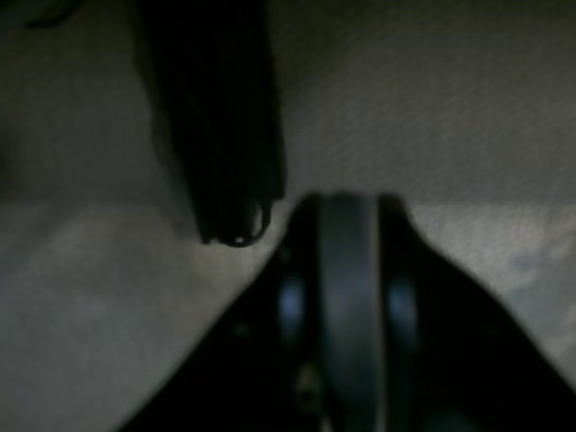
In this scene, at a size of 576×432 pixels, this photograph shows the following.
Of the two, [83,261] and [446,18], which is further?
[83,261]

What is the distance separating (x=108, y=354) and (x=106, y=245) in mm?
201

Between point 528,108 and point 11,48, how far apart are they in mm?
557

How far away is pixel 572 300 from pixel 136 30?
2.135ft

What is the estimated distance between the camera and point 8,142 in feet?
2.498

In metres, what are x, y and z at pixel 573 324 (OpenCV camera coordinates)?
(0.421, 0.158, 0.853)

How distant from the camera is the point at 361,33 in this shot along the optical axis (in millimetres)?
660

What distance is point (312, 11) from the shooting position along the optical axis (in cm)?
65.3

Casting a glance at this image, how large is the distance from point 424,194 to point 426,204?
1.5cm

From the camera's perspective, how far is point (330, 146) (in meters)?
0.730

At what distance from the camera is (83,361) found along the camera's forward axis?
0.947 meters

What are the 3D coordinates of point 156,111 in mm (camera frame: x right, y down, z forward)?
(-141, -113, 729)

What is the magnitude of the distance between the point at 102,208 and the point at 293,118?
0.268 metres

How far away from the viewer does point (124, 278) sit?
858mm

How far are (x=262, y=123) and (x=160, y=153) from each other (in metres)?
0.142

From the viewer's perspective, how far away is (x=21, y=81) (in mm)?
722

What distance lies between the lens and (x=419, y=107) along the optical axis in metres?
0.697

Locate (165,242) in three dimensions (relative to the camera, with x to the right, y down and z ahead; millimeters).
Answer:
(-153, 37, 825)

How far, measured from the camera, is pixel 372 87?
0.690 m
